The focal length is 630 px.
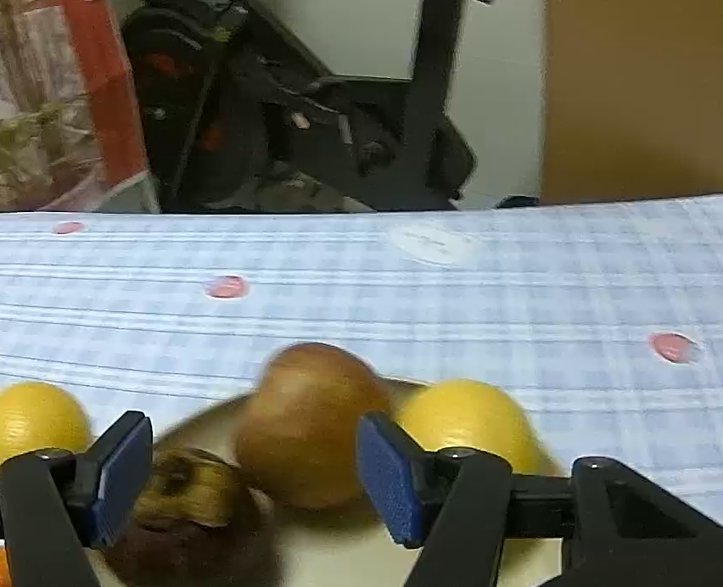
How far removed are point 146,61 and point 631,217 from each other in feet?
3.503

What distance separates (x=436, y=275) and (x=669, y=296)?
0.145m

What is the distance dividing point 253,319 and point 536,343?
158 millimetres

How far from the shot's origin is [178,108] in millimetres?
1208

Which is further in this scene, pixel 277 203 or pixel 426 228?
pixel 277 203

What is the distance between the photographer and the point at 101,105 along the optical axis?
3.552ft

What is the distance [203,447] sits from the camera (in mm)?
261

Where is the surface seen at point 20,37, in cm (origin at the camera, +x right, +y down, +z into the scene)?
(-56.5, -43.9, 90.6)

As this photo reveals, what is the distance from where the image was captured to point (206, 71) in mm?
1101

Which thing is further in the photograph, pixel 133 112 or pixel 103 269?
pixel 133 112

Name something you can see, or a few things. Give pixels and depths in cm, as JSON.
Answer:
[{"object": "dark fruit", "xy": [191, 519], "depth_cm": 18.8}, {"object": "lemon", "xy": [468, 427], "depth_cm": 21.1}, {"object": "apple", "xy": [314, 427], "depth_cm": 21.8}, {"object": "plate", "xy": [344, 558], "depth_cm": 22.9}]

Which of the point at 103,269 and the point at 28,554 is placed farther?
the point at 103,269

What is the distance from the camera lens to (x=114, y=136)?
1129 millimetres

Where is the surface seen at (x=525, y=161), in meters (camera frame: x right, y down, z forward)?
(0.327, -0.253, 1.205)

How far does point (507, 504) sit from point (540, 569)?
5.26 inches

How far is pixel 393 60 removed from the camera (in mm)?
1235

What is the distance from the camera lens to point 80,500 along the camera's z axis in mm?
91

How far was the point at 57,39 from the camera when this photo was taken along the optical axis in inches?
37.94
